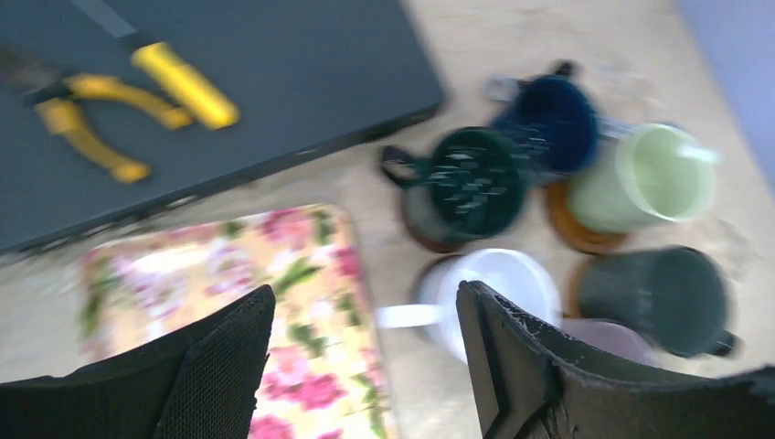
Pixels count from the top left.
1. Determine the vector, in inches, from the camera's origin to the dark mug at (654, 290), with components along x right, y down, z forward.
(8.5, 2.2, 12.7)
2. in camera coordinates (x right, y down, z forward), what is the position of the white cup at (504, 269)? use inches.
(3.4, 1.4, 12.0)
